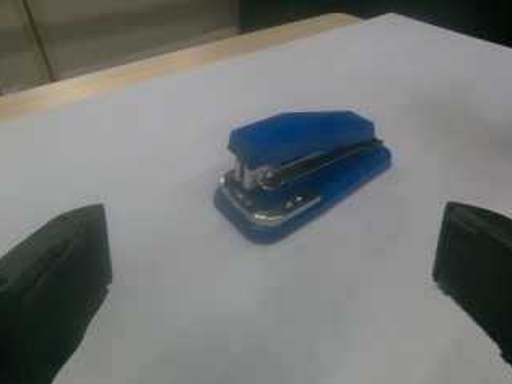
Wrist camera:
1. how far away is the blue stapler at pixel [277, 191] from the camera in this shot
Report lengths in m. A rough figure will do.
0.22 m
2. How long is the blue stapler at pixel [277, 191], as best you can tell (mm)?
117 mm
